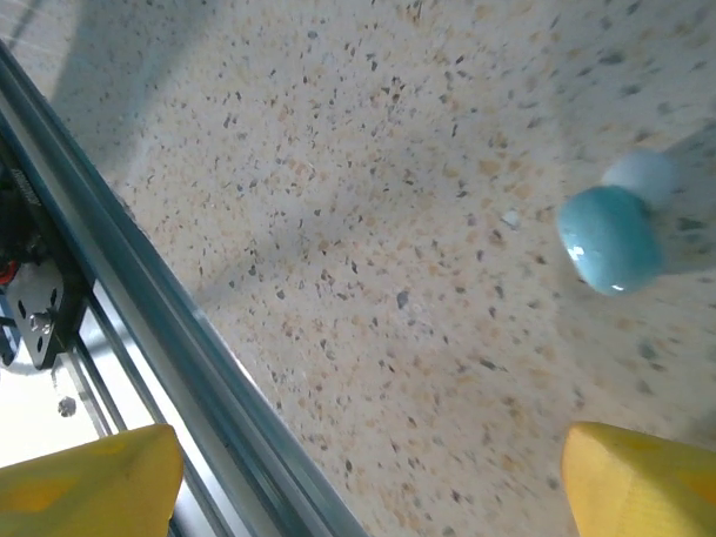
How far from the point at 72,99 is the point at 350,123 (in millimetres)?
211

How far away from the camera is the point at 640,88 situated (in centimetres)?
9.1

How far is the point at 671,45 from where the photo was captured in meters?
0.088

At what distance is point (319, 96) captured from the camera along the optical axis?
145 millimetres

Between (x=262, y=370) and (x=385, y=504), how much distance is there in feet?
0.199

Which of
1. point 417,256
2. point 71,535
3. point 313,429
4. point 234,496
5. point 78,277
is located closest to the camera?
point 71,535

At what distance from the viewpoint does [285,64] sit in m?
0.155

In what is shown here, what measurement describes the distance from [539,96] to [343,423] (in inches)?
4.02

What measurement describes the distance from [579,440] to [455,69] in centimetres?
9.0

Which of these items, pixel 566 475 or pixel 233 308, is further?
pixel 233 308

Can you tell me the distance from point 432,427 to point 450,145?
0.073 metres

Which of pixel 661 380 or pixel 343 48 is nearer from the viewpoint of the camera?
pixel 661 380

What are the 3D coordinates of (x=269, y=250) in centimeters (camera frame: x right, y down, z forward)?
(-3.0, -0.6, 15.8)

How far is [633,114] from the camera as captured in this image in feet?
0.302

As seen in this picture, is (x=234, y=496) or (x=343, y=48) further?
(x=234, y=496)

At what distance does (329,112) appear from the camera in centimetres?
14.2

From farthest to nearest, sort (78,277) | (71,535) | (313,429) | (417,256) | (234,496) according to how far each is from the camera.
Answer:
1. (78,277)
2. (234,496)
3. (313,429)
4. (417,256)
5. (71,535)

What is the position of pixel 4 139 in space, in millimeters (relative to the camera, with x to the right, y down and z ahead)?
(-253, -93, 331)

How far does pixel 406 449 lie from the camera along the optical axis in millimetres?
123

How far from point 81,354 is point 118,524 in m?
0.218

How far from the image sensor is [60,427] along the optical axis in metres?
0.268

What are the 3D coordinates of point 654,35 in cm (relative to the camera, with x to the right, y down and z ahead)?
(5.8, -4.6, 9.0)

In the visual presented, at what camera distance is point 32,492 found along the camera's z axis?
0.072 m
